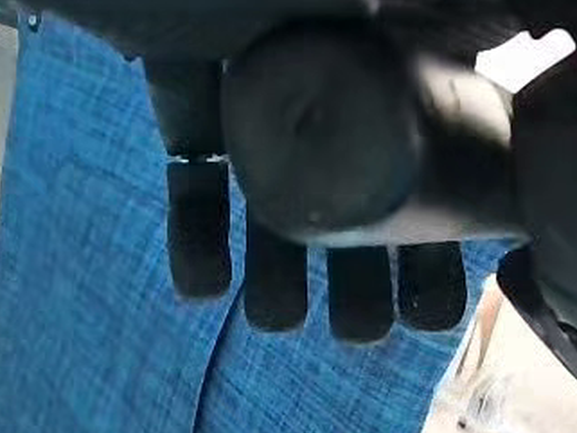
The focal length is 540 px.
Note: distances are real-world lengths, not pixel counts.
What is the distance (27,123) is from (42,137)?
0.083 ft

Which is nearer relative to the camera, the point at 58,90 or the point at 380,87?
the point at 380,87

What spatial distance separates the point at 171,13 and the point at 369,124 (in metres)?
0.026

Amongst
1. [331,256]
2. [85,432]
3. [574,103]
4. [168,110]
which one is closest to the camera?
[574,103]

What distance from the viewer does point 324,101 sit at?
66 millimetres

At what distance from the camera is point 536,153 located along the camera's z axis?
6.5 centimetres

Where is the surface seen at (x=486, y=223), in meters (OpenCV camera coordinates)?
(0.028, 0.001, 0.076)

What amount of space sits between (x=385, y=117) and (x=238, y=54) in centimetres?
2.3

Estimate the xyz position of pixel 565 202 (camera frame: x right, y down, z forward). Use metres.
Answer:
(0.033, -0.002, 0.062)

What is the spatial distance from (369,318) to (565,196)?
0.084m

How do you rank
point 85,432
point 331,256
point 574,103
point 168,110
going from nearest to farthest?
point 574,103, point 168,110, point 331,256, point 85,432

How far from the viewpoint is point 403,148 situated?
0.062 meters

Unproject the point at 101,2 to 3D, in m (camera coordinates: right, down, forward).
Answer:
(-0.020, -0.023, 0.063)

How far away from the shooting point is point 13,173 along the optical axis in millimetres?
452

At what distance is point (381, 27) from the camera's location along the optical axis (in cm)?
6.5

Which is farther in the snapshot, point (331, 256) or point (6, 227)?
point (6, 227)

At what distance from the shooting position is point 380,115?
0.207ft

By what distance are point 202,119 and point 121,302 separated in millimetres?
280

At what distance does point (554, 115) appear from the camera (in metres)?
0.060

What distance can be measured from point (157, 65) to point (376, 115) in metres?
0.047

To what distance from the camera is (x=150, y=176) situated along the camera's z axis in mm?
347

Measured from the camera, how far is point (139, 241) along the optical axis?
35.2 cm

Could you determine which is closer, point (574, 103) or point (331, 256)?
point (574, 103)
